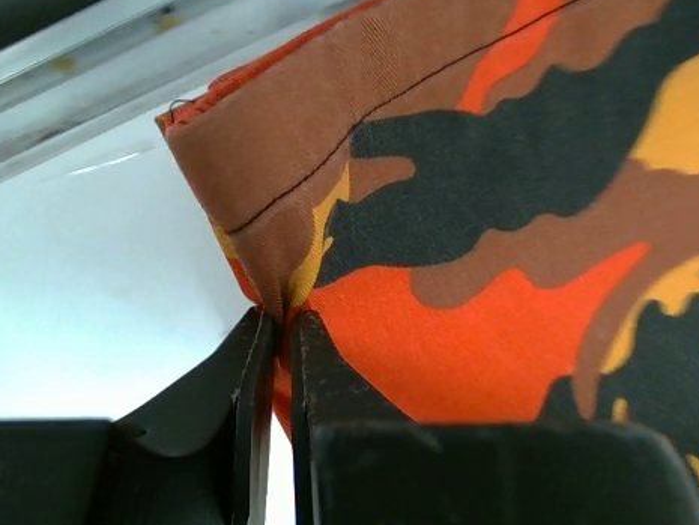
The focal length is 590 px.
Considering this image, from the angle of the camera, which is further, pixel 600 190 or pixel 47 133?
pixel 47 133

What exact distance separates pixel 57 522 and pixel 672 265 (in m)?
0.202

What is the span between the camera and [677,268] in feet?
0.637

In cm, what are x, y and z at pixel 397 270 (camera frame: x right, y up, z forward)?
(1.3, -0.2, 16.5)

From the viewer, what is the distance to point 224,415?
80 mm

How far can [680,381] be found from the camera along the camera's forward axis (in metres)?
0.196

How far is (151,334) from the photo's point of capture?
0.186 m

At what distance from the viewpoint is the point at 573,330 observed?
0.603 feet

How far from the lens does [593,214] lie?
0.185 metres

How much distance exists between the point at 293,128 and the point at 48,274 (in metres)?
0.094

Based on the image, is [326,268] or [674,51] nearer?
[326,268]

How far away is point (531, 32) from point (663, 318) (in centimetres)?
9.9

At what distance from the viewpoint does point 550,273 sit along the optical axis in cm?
18.1

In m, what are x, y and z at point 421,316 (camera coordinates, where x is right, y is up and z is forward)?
(0.020, -0.015, 0.166)

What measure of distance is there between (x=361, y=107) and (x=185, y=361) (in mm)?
98

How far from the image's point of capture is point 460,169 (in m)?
0.173

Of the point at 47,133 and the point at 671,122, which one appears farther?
the point at 47,133
